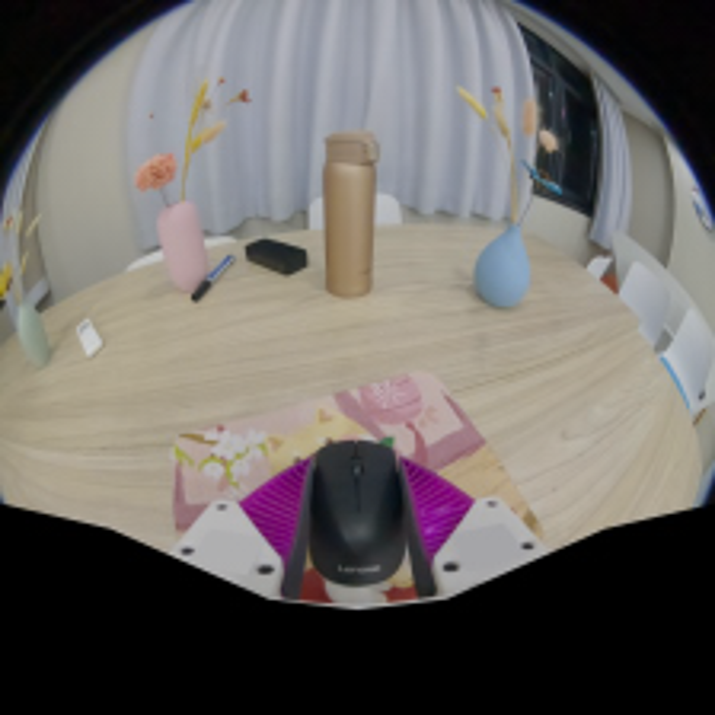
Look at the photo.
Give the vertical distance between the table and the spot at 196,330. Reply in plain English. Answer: It's 0.0cm up.
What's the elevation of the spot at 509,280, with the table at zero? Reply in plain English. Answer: It's 5.7cm up.
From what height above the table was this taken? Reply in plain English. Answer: It's 20.0cm up.
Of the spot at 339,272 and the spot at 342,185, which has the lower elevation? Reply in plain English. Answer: It's the spot at 339,272.
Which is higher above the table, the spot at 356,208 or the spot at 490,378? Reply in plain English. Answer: It's the spot at 356,208.
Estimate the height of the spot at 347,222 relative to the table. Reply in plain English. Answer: It's 10.7cm up.
